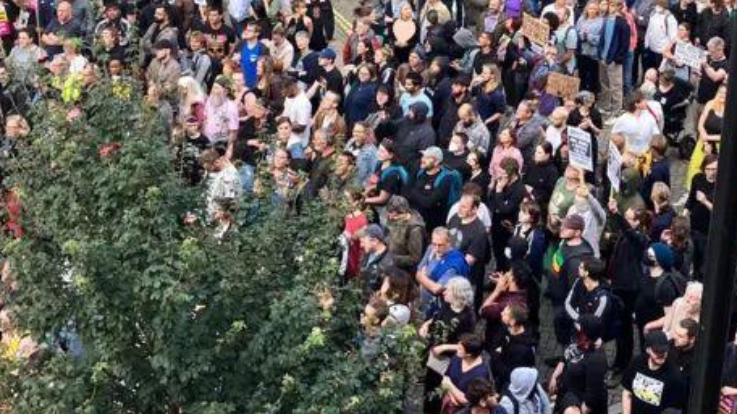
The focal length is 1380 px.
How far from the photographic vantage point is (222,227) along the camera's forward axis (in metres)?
8.87

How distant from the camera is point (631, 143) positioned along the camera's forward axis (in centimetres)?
1353

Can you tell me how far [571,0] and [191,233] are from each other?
415 inches

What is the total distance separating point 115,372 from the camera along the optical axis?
7477 mm

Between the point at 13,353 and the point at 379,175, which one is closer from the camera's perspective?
the point at 13,353

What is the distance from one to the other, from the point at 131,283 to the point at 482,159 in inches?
251

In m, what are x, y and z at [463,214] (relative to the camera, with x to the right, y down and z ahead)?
(0.82, 0.06, 11.93)

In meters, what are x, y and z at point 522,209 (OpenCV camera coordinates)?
(1.32, 0.02, 11.81)

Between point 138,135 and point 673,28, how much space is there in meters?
9.75

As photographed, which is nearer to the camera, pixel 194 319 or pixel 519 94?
pixel 194 319

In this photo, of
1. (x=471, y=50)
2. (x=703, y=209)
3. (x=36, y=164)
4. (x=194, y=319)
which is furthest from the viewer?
(x=471, y=50)

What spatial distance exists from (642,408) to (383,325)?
2.39 m

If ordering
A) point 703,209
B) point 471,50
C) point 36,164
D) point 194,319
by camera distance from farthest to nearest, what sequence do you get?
point 471,50
point 703,209
point 36,164
point 194,319

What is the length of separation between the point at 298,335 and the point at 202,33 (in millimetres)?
9040

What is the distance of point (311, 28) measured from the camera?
56.8 ft

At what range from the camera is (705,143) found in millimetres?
13125

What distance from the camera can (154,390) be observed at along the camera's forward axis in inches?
299

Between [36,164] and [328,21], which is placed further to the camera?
[328,21]

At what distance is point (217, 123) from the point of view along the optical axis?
14.9 metres

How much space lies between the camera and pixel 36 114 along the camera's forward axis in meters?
10.7

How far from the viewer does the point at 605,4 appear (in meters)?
17.0

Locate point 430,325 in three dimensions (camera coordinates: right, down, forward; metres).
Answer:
(0.48, 0.91, 10.60)

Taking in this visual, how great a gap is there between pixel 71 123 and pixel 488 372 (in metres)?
3.44
